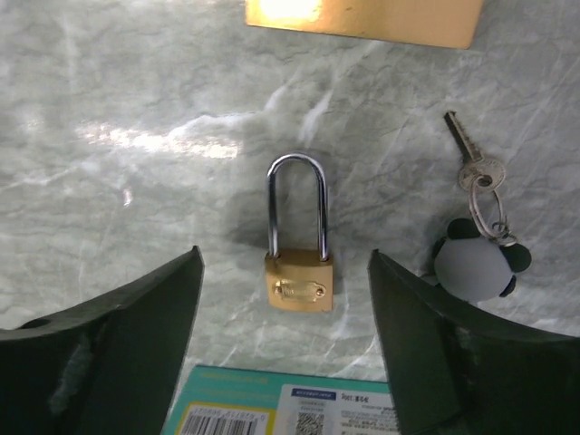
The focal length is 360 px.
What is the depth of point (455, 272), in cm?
13.3
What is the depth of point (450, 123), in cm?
12.4
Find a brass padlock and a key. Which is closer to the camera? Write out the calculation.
Brass padlock: pixel (299, 274), depth ≈ 15.4 cm
Key: pixel (478, 165), depth ≈ 12.9 cm
Comparison: 12.9 < 15.4
Closer: key
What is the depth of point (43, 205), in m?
0.17
